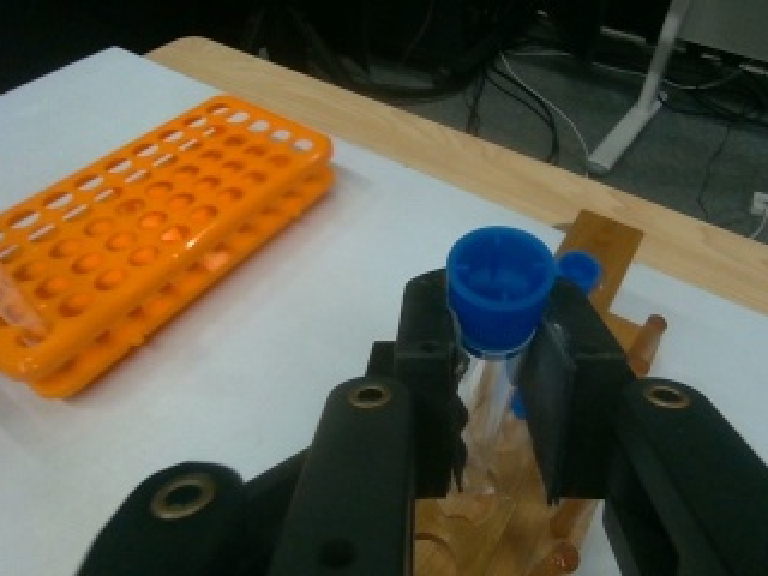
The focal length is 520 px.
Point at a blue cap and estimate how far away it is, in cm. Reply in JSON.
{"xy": [502, 270], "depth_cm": 8.4}
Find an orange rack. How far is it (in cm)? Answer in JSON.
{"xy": [114, 246], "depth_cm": 31.6}
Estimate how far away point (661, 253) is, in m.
0.406
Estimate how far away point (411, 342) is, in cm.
7.8
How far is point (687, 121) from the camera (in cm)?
162.7
